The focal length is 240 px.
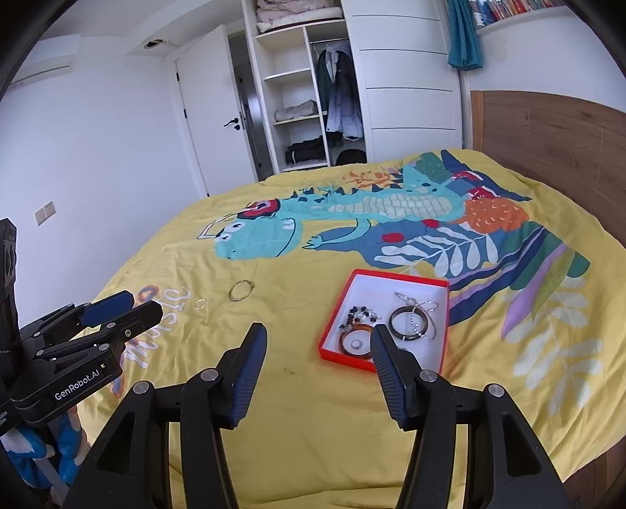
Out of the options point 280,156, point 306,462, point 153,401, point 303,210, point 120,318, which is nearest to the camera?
point 153,401

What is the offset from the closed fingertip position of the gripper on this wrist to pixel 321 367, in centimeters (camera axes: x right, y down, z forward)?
(0.3, 13.0, 24.9)

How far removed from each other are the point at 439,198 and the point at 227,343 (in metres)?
0.825

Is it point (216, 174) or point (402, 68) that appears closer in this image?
point (402, 68)

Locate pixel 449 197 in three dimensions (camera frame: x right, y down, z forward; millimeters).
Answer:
(476, -253, 765)

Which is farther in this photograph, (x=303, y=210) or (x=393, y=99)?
(x=393, y=99)

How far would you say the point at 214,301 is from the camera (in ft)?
1.859

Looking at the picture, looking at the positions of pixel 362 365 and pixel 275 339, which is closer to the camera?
pixel 362 365

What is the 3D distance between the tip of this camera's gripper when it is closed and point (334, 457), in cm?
25.2

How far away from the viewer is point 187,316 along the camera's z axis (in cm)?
52.8

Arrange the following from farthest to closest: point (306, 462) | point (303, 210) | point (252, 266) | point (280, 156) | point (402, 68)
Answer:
point (280, 156), point (402, 68), point (303, 210), point (252, 266), point (306, 462)

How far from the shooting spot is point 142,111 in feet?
4.600

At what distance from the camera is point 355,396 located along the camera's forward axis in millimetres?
326

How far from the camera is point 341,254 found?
614mm

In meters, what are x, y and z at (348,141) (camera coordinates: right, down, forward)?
(0.226, -0.978, 1.691)

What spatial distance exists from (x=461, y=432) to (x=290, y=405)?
0.260m

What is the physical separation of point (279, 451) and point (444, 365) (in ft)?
0.934

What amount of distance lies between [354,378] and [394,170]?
104.6cm

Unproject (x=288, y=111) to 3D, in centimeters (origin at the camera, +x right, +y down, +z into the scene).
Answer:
(-23.6, -119.4, 157.0)

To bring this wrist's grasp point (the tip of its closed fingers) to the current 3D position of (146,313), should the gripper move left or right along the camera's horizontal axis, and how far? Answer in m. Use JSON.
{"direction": "left", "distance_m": 0.126}

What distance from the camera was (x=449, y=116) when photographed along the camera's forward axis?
1272mm

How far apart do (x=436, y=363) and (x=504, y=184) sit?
0.745 metres

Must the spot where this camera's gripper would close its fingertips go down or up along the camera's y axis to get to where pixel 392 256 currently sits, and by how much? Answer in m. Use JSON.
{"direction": "up", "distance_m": 0.063}

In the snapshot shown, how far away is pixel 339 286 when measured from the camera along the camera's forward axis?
53.0cm

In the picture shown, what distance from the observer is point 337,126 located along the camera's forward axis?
57.93 inches

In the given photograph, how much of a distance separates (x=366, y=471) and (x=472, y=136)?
171.9cm

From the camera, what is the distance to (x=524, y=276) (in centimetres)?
39.0
